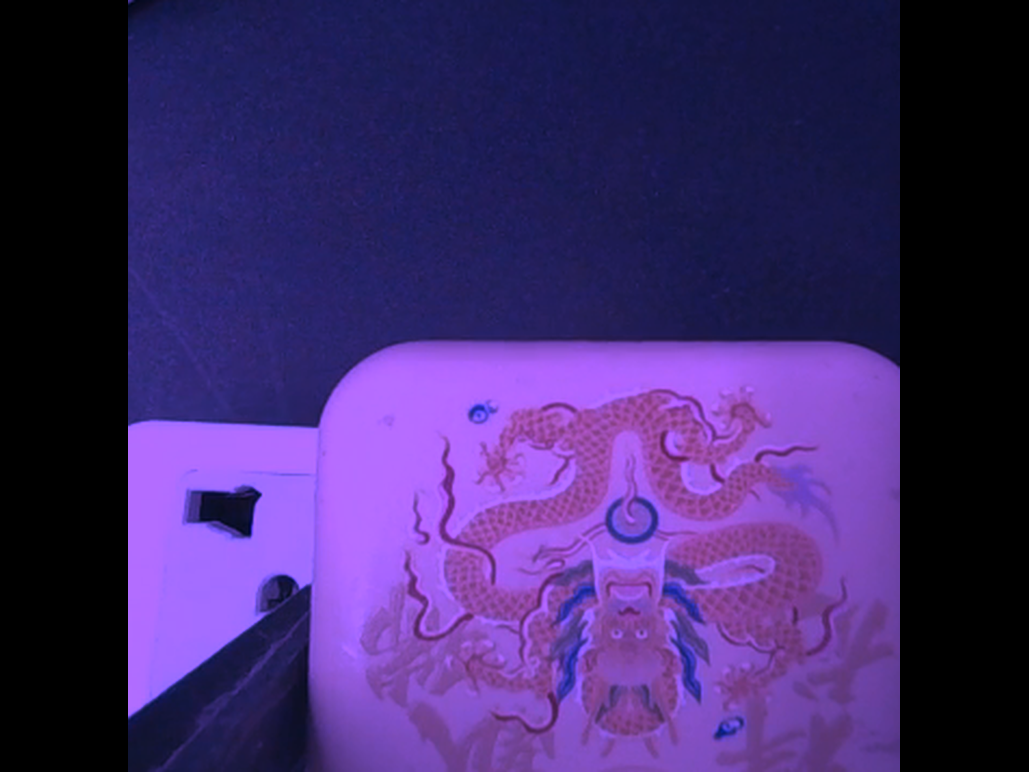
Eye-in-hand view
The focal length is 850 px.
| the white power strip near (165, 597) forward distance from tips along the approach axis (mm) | 23 |
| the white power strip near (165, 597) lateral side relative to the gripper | left |
